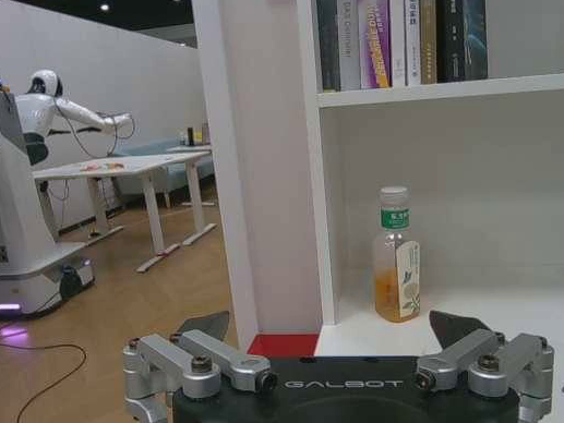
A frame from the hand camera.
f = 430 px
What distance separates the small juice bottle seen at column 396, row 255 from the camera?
Looking through the camera, the small juice bottle seen at column 396, row 255 is about 60 cm away.
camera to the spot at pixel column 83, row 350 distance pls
By my estimate, the spot at pixel column 83, row 350 is 211 cm from the camera.
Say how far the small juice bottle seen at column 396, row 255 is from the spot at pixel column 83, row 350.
A straight line from the small juice bottle seen at column 396, row 255 to the spot at pixel column 83, row 350 would be 198 cm long.
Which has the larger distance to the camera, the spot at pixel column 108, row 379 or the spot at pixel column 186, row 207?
Of the pair the spot at pixel column 108, row 379 and the spot at pixel column 186, row 207, the one farther out is the spot at pixel column 186, row 207.
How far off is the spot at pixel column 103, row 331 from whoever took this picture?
The z-distance from the camera to the spot at pixel column 103, row 331 is 228 cm.
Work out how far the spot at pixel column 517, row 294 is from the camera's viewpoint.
The estimated depth of the spot at pixel column 517, row 294 from the camera is 67 cm.
